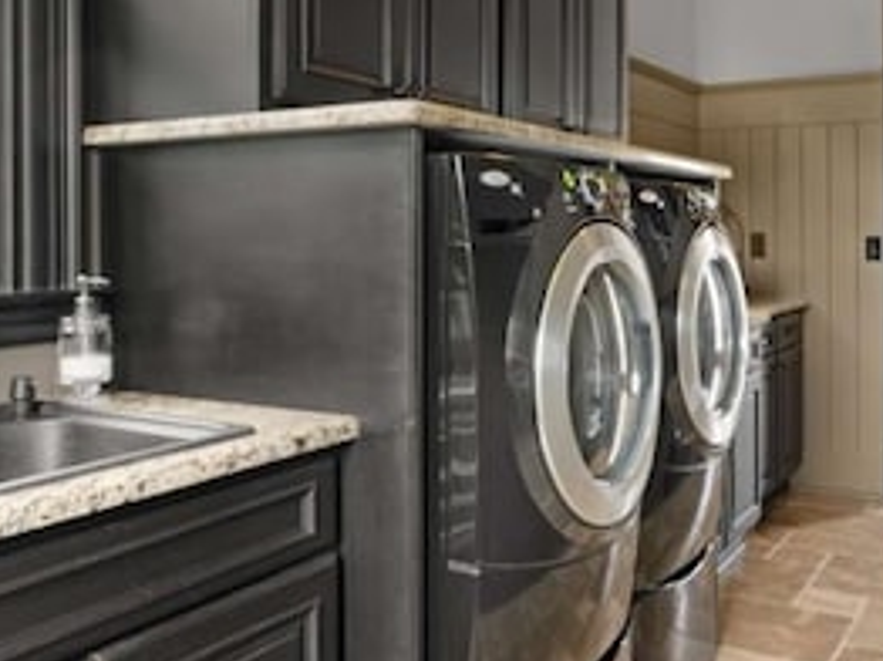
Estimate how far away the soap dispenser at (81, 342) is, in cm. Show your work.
Opposite edges: (82, 273), (86, 396)
True size ≈ 23.3 cm
Apparent size = √((86 - 82)² + (396 - 273)²) = 123 px
Focal length ≈ 960 px
Distance from the camera = focal length · true size / apparent size = 960 · 23.3 / 123 = 181.9 cm
